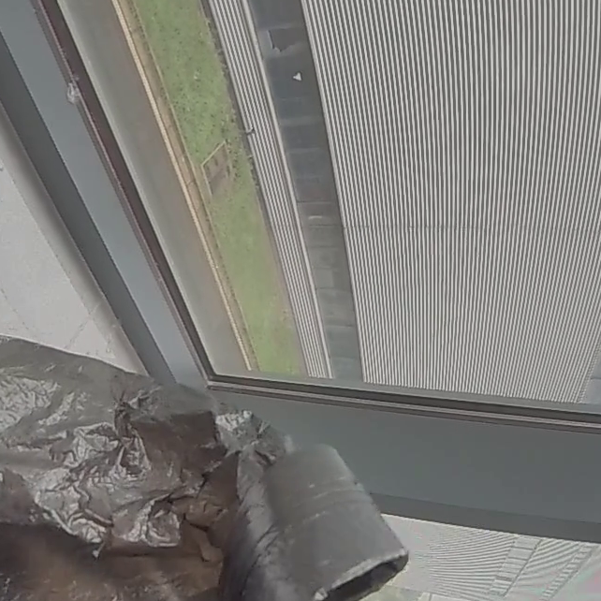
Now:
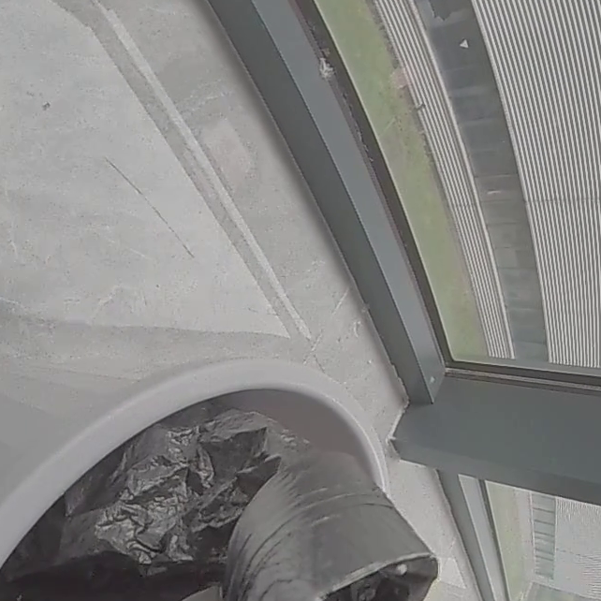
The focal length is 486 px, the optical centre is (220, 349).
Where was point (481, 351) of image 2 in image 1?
[241, 366]
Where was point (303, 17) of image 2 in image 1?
[57, 42]
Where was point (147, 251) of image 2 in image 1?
out of view
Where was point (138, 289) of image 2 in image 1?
out of view
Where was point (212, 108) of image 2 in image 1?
out of view
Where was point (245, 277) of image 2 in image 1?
out of view
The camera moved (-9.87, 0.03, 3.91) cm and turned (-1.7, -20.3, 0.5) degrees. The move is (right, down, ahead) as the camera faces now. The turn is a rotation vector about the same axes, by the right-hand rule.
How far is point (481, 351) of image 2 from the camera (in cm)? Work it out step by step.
Same point in image 1: (241, 366)
Lens distortion: too large to triangulate
Estimated depth ≈ 71.8 cm
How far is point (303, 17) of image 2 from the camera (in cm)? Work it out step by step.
Same point in image 1: (57, 42)
Lens distortion: too large to triangulate
Estimated depth ≈ 44.6 cm
